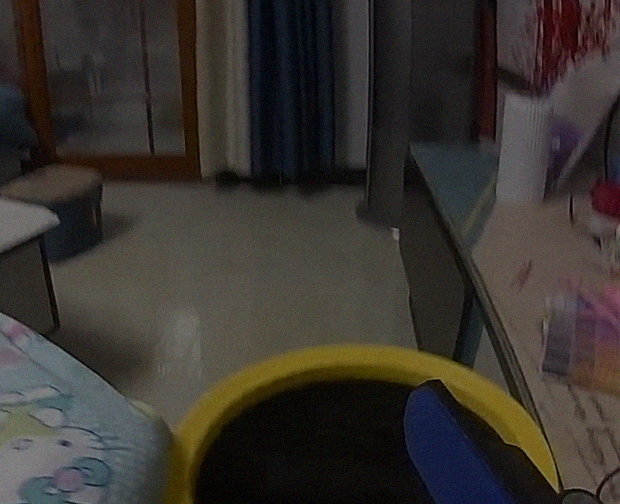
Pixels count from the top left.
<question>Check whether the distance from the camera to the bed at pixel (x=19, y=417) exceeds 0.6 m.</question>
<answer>nope</answer>
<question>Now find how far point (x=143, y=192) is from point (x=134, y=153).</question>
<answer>0.36 m</answer>
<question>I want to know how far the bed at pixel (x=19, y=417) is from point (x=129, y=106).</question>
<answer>2.40 m</answer>
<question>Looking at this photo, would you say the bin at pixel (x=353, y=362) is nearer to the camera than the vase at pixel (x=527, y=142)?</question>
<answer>yep</answer>
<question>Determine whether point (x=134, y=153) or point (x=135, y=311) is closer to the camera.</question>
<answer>point (x=135, y=311)</answer>
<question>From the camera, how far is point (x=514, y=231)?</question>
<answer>0.92 m</answer>
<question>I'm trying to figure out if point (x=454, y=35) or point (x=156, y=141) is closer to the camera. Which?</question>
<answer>point (x=454, y=35)</answer>
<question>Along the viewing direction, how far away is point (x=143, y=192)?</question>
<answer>2.27 m</answer>
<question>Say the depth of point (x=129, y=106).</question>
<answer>2.46 m</answer>
